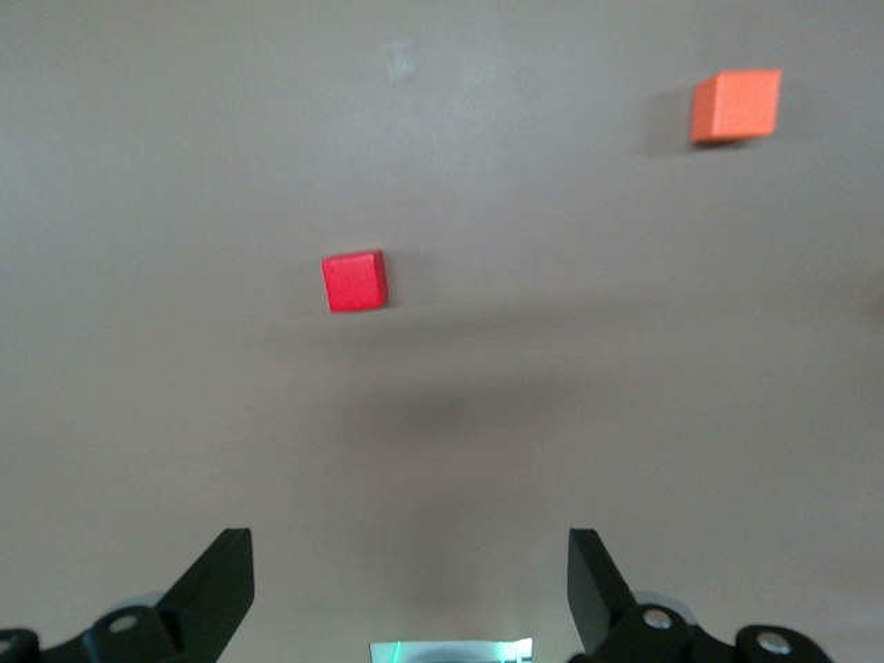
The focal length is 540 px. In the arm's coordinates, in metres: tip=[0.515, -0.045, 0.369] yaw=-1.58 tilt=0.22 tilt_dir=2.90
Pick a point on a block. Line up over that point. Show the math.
Block: pixel (735, 104)
Going straight down, the gripper lands at: (454, 287)
Offset right in the image ≈ 0.236 m
Offset up in the image ≈ 0.159 m
Image right, in the arm's axes = (cos(yaw), sin(yaw)) = (cos(-1.58), sin(-1.58)) = (-0.009, -1.000)
Image up, in the arm's axes = (-sin(yaw), cos(yaw)) = (1.000, -0.009)
Move = offset right · image right + offset up · image up = 0.236 · (-0.009, -1.000) + 0.159 · (1.000, -0.009) = (0.157, -0.237) m
Target = tip + move = (0.515, -0.045) + (0.157, -0.237) = (0.672, -0.282) m
Length of the move = √(0.157² + (-0.237)²) = 0.284 m
Lined up before the move (within 0.02 m)? 0.284 ≥ 0.02, so no
